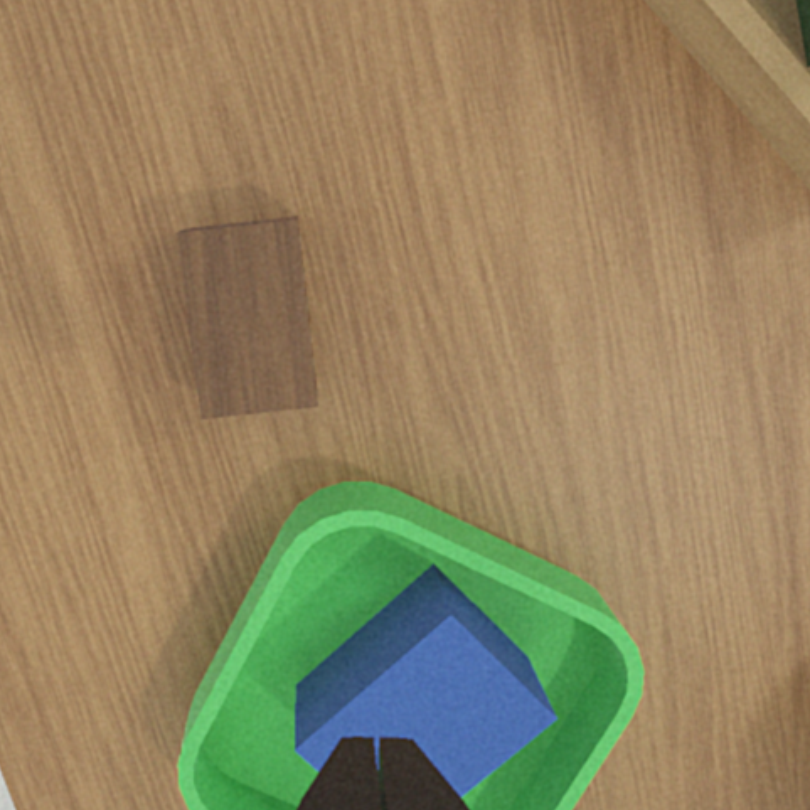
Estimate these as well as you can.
Input: Which do the jaws come closer to, point <474, 312> or the block at <426, 686>?
Output: the block at <426, 686>
Input: hand lined up w/ the tray at <341, 600> to within 0.56 in? Answer yes or no.
Output: no
Input: lateral delta fingertips to the block at <248, 317>
Output: left: 1.1 in
